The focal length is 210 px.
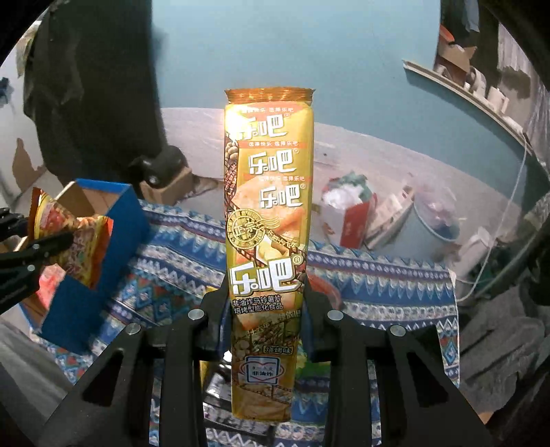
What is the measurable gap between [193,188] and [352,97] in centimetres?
86.5

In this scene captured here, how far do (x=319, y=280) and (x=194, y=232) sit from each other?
0.241 meters

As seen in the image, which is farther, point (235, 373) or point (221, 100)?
point (221, 100)

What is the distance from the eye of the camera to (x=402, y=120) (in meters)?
0.568

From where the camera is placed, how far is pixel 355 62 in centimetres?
50.1

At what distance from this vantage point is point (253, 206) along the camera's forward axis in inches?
3.44

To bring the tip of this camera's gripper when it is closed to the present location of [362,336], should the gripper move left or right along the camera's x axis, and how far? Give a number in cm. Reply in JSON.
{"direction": "right", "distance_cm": 3.4}

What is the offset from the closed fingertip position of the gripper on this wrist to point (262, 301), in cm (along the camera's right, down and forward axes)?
(-0.3, -0.1, -3.8)

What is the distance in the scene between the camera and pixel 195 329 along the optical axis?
70mm

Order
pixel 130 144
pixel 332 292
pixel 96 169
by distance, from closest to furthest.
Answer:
1. pixel 332 292
2. pixel 96 169
3. pixel 130 144

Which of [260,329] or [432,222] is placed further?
[432,222]

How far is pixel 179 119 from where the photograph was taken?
2.865ft

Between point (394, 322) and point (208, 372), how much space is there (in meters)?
0.303

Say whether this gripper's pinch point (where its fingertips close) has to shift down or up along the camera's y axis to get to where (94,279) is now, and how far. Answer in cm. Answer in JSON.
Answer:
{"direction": "down", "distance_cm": 2.5}

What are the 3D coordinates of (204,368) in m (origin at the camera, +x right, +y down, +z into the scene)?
(-0.078, 0.184, 0.213)

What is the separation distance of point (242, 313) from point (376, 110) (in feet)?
2.512

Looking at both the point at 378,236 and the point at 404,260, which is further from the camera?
the point at 378,236

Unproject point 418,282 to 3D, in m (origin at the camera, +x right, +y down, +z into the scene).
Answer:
(0.291, 0.116, 0.317)

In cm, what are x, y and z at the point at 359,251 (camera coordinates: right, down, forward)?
(17.2, 5.3, 36.2)

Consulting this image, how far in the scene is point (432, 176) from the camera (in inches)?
23.11

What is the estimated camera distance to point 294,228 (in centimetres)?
9.1

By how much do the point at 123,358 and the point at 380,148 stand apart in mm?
844

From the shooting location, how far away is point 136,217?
1.147ft

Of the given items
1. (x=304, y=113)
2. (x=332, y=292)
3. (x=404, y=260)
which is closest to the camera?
(x=304, y=113)

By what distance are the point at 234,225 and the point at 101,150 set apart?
90.8 centimetres

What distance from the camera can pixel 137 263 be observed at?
1.092 feet

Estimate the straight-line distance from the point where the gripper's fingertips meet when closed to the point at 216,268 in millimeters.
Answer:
238
